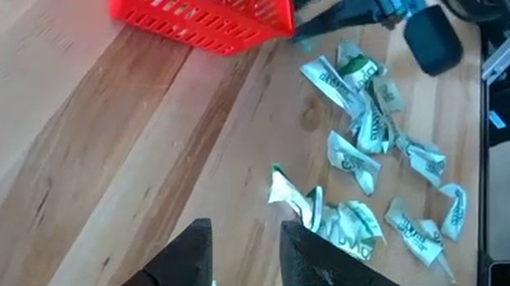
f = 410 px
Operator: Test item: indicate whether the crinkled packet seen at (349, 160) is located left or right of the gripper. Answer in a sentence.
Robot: Horizontally, the crinkled packet seen at (349, 160) is offset from the gripper to the right.
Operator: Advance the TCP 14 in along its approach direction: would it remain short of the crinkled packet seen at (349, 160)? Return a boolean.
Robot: false
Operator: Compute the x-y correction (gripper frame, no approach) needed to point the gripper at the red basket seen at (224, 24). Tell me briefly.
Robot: You'd move 0.2 in to the left and 2.2 in up.
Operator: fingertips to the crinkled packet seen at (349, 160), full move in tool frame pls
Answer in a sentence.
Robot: The gripper should go 4.0 in to the right, 1.9 in down and 8.7 in forward.
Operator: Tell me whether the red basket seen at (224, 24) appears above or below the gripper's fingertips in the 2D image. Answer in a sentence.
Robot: In the 2D image, the red basket seen at (224, 24) is above the gripper's fingertips.
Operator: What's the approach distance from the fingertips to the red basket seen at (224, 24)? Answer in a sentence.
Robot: For the fingertips to be even with the red basket seen at (224, 24), the arm must advance 6.3 in.
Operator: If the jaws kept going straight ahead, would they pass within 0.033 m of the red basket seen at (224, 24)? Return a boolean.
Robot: false
